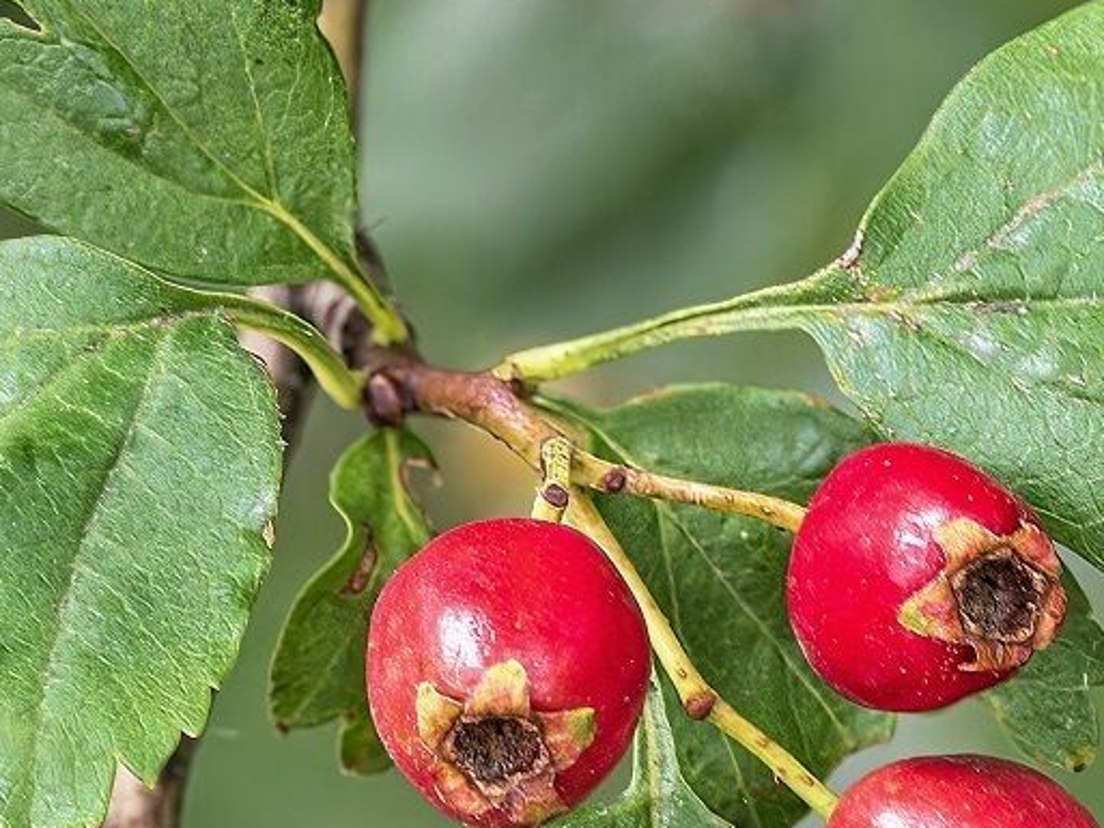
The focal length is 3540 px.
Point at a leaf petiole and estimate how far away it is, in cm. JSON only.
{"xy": [655, 334], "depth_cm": 13.0}
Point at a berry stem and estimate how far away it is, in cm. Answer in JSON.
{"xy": [586, 519], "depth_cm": 12.5}
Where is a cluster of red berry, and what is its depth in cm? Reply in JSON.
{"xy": [881, 635], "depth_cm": 11.4}
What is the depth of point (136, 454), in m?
0.121
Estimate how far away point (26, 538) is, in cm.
11.9
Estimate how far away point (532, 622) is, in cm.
11.2
